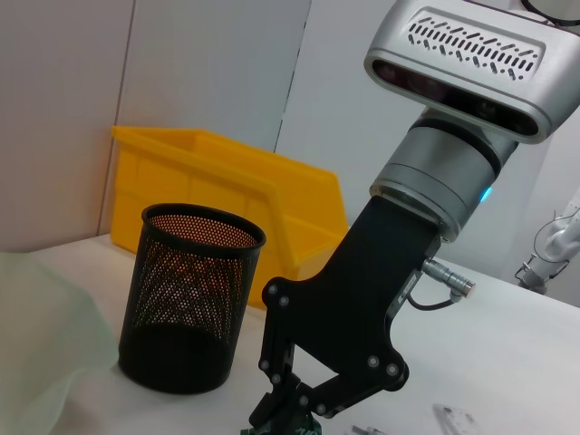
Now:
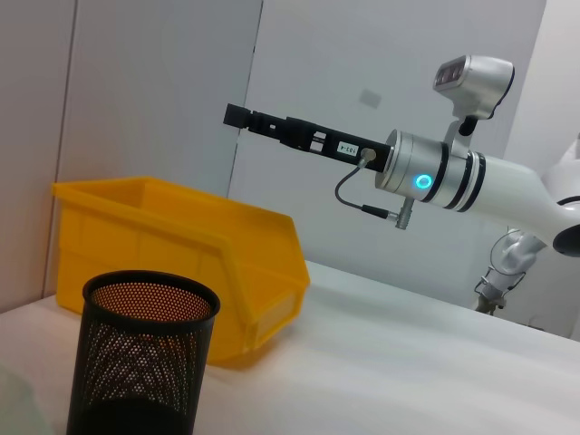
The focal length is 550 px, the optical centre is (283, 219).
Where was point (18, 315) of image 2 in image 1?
[75, 248]
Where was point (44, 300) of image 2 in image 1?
[99, 237]
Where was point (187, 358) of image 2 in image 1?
[233, 283]
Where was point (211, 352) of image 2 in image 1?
[254, 290]
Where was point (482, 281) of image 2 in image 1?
[524, 267]
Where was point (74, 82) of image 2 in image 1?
[137, 29]
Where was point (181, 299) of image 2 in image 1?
[229, 233]
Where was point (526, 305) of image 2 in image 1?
[568, 296]
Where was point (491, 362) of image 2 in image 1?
[526, 330]
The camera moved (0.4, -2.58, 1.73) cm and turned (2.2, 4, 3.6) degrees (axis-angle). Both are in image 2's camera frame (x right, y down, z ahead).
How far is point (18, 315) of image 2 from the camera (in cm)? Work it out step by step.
Match in image 1: (75, 248)
Lens distortion: small
Corrected for the turn = (75, 248) rotated by (-2.2, -4, -3.6) degrees = (32, 285)
Parallax in y = 285 − 315 = -30 px
Pixels from centre = 285 − 219 = 66 px
Depth = (focal length × move down − pixels from centre × move ahead) / parallax = (550 × (-2.58) − 66 × 1.73) / (-30) = (-1419 − 114.18) / (-30) = -1533.18 / (-30) = 51.1 cm
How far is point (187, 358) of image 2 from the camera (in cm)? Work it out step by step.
Match in image 1: (233, 283)
Lens distortion: small
Corrected for the turn = (233, 283) rotated by (-2.2, -4, -3.6) degrees = (198, 309)
Parallax in y = 309 − 358 = -49 px
Pixels from centre = 309 − 219 = 90 px
Depth = (focal length × move down − pixels from centre × move ahead) / parallax = (550 × (-2.58) − 90 × 1.73) / (-49) = (-1419 − 155.7) / (-49) = -1574.7 / (-49) = 32.1 cm
